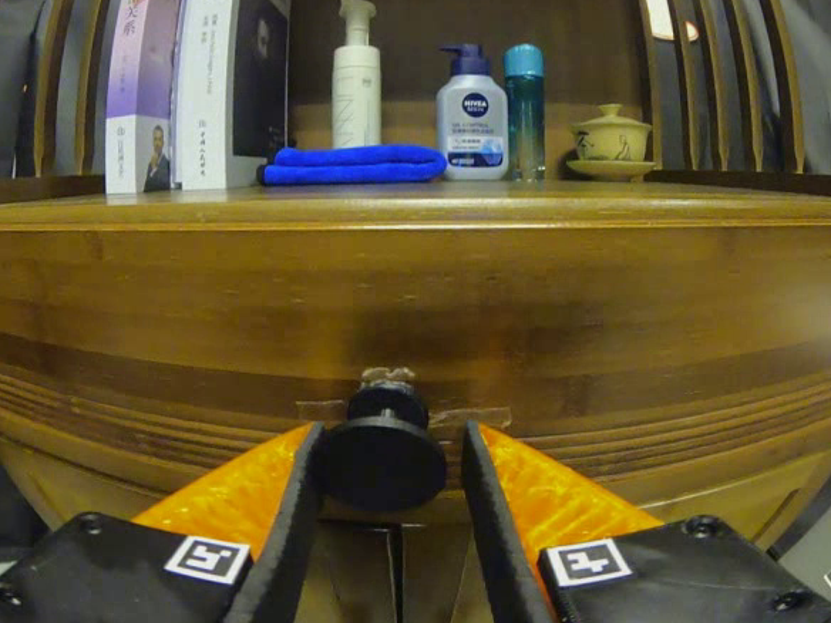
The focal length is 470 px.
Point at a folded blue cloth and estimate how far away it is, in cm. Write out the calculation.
Location: (353, 164)
Opposite edges: (263, 167), (447, 162)
Apparent size = √((447 - 263)² + (167 - 162)²) = 184 px
Actual size ≈ 13.6 cm
Distance = focal length · actual size / apparent size = 470 · 13.6 / 184 = 34.7 cm
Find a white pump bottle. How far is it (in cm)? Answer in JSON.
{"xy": [356, 77], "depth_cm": 38.3}
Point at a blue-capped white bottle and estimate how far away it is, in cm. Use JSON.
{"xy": [473, 120], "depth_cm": 38.4}
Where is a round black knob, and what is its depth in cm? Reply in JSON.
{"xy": [383, 454], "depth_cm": 12.1}
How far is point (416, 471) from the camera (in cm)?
12.1
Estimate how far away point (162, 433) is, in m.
0.160
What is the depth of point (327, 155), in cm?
33.5
